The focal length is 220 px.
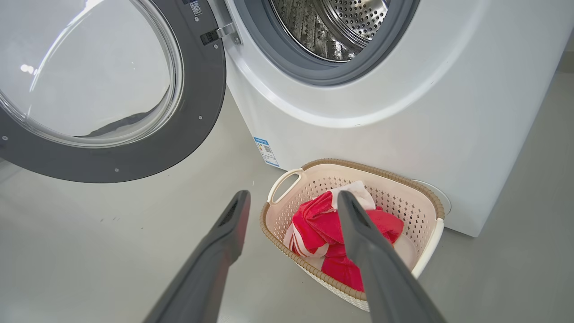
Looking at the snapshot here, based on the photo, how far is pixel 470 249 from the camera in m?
0.428

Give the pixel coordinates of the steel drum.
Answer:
(341, 27)

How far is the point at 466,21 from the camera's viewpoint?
0.745 ft

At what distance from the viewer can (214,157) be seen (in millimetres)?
1028

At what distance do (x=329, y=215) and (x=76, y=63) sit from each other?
1.688ft

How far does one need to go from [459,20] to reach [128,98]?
1.765ft

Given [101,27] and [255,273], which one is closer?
[101,27]

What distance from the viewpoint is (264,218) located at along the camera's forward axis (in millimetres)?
455

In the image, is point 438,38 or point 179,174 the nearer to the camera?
point 438,38

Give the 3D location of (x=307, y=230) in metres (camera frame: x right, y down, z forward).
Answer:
(0.040, 0.094, 0.420)

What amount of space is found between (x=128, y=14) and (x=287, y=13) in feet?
0.992

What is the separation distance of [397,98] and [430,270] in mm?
331

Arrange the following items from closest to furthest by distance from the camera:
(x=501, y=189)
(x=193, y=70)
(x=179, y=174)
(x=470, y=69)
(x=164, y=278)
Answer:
(x=470, y=69)
(x=501, y=189)
(x=193, y=70)
(x=164, y=278)
(x=179, y=174)

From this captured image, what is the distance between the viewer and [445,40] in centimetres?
25.3

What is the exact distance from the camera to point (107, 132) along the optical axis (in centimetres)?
42.9

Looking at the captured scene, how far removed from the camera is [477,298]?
1.212 feet

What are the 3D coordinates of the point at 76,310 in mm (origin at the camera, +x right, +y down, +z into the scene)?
(-614, 379, 617)

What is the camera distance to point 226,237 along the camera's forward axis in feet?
0.264
